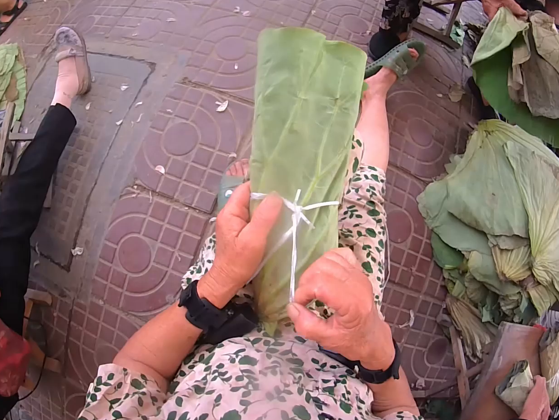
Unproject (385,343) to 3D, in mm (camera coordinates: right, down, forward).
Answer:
(111, 138, 255)

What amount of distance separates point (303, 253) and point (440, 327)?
745 mm

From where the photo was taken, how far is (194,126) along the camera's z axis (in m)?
0.683

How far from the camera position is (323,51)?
0.846 feet

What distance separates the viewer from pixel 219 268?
11.57 inches

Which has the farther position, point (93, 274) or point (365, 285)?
point (93, 274)

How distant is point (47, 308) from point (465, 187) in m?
1.260

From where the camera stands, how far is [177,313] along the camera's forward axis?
290 millimetres

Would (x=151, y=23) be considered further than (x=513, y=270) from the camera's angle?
Yes

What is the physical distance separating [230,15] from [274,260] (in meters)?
0.835

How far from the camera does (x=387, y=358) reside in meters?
0.258

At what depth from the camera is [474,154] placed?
681 mm

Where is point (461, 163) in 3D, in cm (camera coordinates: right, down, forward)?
(54.6, -15.2, 71.1)

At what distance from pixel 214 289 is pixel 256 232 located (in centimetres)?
7.7

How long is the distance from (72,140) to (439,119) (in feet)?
3.908

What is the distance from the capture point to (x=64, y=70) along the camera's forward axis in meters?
0.528

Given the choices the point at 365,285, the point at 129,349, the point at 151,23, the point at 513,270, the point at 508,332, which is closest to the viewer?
the point at 365,285

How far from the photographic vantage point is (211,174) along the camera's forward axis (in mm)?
679

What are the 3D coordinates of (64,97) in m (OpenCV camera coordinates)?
(-0.583, -0.319, 0.552)

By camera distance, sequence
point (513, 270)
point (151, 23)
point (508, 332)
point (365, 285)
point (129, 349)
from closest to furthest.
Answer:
point (365, 285) → point (129, 349) → point (508, 332) → point (513, 270) → point (151, 23)

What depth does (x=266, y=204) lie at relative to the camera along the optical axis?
29.0 cm

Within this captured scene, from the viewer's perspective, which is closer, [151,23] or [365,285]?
[365,285]

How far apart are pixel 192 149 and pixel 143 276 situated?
34.4cm
